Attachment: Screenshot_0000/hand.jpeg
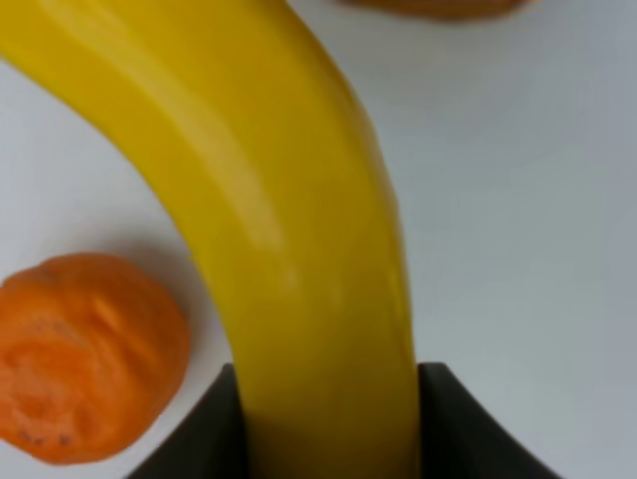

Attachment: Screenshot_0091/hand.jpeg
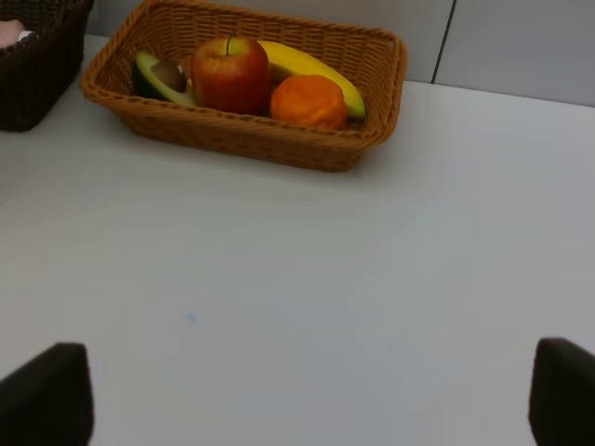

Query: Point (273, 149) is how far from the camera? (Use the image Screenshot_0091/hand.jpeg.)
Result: 53.7 cm
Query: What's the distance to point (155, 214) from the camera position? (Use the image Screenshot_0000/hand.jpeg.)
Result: 24.1 cm
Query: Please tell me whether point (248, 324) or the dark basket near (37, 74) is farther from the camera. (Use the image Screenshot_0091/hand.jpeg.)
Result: The dark basket near (37, 74)
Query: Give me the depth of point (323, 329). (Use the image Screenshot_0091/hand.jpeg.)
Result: 43.7 cm
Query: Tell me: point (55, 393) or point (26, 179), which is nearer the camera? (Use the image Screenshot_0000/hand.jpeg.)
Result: Point (55, 393)
